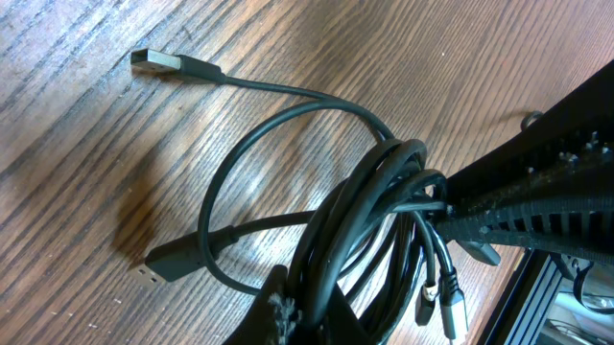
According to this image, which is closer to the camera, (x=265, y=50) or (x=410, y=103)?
(x=265, y=50)

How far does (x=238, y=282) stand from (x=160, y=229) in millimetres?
47

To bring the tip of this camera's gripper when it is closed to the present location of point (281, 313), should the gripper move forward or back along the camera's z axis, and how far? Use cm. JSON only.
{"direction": "back", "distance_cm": 2.5}

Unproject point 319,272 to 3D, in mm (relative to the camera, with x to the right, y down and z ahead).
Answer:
(3, 25, 79)

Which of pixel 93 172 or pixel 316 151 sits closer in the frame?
pixel 93 172

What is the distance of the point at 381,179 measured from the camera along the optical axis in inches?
3.41

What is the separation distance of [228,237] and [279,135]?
0.055 m

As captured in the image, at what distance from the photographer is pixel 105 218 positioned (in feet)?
0.413

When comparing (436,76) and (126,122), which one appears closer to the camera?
(126,122)

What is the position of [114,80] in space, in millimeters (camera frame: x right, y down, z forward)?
(-75, -36, 120)

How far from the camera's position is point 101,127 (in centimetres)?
12.0

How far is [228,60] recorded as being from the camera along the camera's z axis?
14.0 cm

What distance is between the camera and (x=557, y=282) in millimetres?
320

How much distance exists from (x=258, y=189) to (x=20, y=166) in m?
0.092

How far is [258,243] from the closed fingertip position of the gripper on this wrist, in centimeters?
7.2

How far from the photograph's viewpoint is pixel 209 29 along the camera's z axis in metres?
0.134

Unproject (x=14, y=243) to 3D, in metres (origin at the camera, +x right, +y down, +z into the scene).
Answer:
(-0.107, 0.026, 0.113)

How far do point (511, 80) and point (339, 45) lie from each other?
0.172m

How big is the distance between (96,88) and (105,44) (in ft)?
0.055

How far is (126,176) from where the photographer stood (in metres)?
0.127

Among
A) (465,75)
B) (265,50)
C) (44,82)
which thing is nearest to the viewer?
(44,82)

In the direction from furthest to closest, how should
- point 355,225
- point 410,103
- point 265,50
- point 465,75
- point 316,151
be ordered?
point 465,75
point 410,103
point 316,151
point 265,50
point 355,225

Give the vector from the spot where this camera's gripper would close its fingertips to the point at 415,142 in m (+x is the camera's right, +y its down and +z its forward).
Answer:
(0.035, -0.043, 0.003)

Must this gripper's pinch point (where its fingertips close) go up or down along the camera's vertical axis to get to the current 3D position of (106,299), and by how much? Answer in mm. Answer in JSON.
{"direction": "down", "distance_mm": 20}

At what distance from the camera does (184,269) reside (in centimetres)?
13.6

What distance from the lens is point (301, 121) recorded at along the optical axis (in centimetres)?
16.3

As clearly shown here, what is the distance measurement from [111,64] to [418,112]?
17.2 cm
